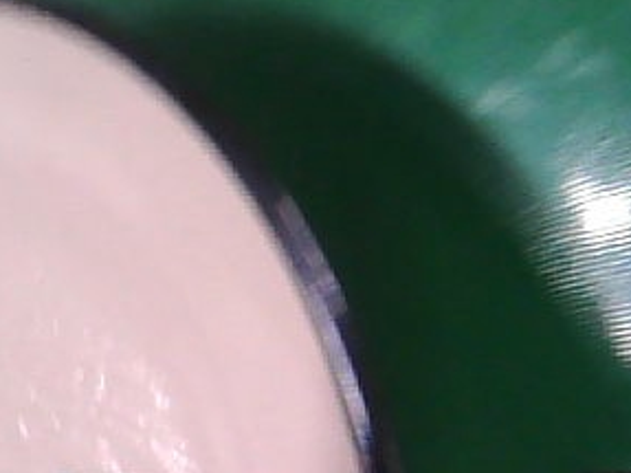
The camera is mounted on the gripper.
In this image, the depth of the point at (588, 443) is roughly 18 cm.
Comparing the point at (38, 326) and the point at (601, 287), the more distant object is the point at (38, 326).
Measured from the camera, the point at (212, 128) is 15 cm away.
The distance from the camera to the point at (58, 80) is 18 cm.
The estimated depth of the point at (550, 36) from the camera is 18 cm.
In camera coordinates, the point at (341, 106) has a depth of 20 cm.
